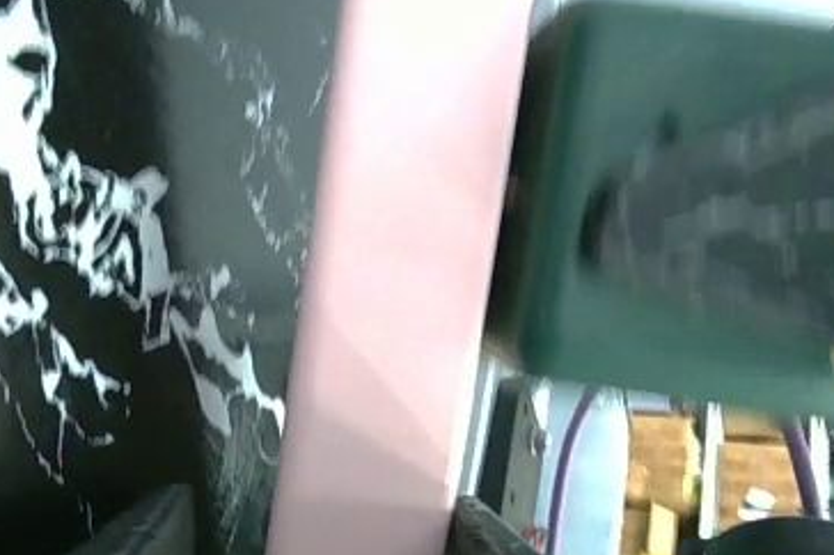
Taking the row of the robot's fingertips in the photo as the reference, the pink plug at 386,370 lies above it.
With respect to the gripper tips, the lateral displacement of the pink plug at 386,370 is 11 millimeters right.
